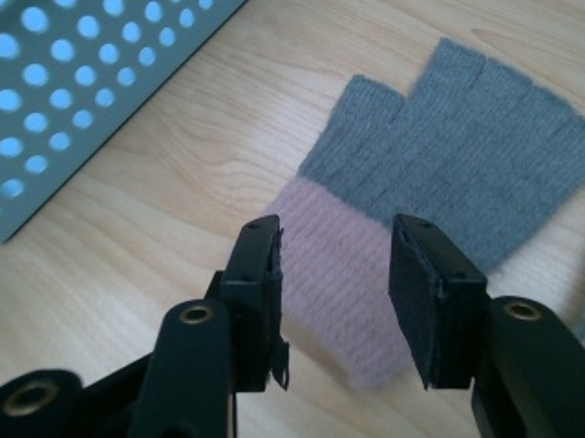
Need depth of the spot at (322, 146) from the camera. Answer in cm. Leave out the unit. 19.3
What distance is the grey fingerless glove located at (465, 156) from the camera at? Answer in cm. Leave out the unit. 18.0
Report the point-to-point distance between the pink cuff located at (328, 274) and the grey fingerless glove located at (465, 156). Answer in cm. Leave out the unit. 8.4
